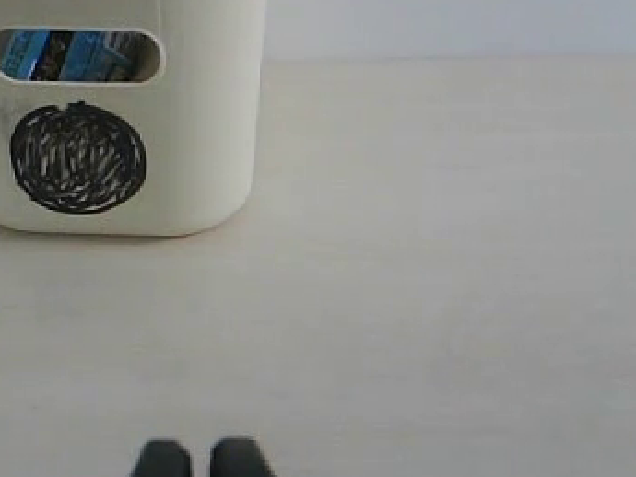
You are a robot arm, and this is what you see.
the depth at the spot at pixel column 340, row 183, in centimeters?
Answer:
About 53.3 cm.
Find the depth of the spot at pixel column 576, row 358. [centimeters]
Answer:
About 41.4 cm.
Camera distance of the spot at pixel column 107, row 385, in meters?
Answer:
About 0.380 m.
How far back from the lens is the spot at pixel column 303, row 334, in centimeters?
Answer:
About 41.6 cm.
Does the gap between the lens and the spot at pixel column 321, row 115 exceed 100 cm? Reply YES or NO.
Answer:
NO.
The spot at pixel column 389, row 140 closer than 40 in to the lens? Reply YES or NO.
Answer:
YES.
